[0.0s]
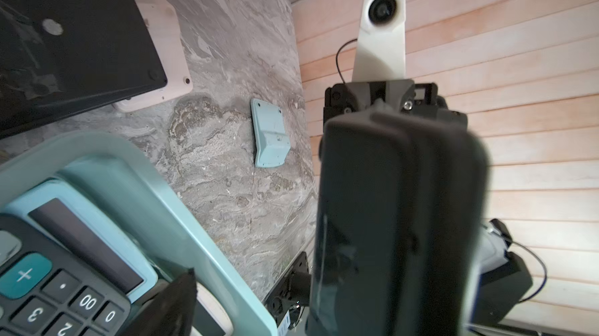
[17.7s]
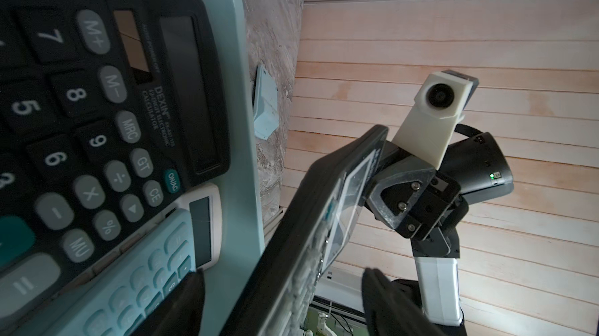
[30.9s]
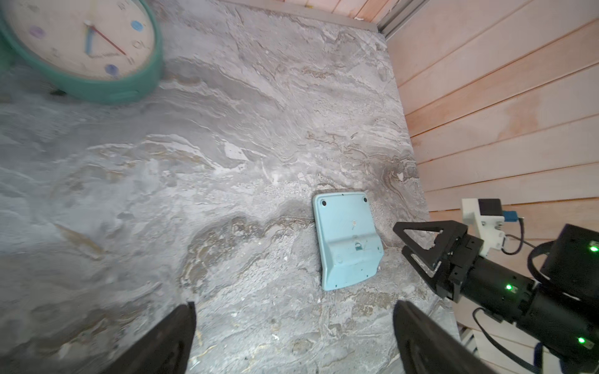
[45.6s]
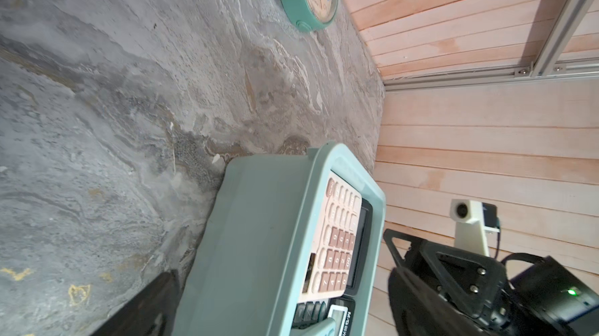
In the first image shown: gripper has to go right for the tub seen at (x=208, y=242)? no
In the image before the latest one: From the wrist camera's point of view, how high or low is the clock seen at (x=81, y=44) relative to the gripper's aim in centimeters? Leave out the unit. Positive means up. 11.5
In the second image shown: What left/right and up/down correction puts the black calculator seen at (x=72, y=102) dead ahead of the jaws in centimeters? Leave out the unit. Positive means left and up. 9.0, 6.2
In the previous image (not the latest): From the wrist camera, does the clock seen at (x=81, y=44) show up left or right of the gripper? left
